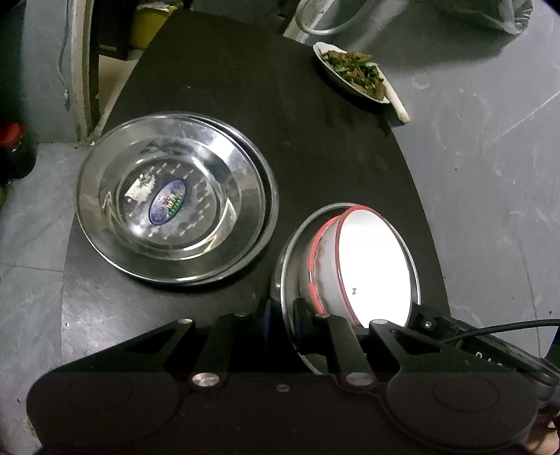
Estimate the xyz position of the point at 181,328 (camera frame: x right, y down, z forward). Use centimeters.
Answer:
(-3.7, 3.2, 8.5)

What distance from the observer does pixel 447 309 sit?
13.85 inches

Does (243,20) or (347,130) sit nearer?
(347,130)

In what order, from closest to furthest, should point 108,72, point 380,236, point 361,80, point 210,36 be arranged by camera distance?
point 380,236 < point 210,36 < point 361,80 < point 108,72

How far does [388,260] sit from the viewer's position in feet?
0.539

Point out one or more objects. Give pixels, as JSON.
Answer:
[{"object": "steel plate", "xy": [292, 252]}]

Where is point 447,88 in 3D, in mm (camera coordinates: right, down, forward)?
(308, -285, 360)

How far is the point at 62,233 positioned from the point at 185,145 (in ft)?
2.979

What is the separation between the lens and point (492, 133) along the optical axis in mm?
293

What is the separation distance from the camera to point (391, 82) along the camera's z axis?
48.6 centimetres

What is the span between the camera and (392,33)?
0.462m

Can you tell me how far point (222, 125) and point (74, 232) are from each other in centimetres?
17.0

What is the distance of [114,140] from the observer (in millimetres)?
178

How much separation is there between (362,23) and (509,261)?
0.729 metres

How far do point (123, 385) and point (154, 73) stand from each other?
357 mm

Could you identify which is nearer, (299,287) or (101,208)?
(299,287)

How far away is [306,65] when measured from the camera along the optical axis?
440 mm

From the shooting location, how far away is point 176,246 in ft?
0.634
